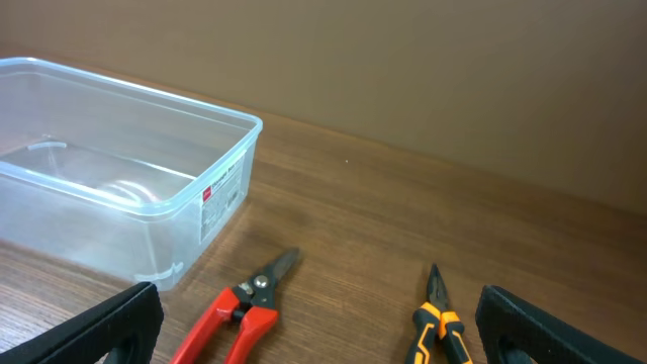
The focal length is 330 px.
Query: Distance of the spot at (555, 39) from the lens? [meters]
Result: 0.466
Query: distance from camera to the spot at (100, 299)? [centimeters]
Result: 25.2
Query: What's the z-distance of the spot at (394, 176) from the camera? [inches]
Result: 20.0
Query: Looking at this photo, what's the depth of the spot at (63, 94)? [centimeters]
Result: 40.2
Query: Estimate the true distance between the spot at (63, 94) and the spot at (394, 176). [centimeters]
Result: 45.7
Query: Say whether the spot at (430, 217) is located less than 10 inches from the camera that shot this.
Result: No.
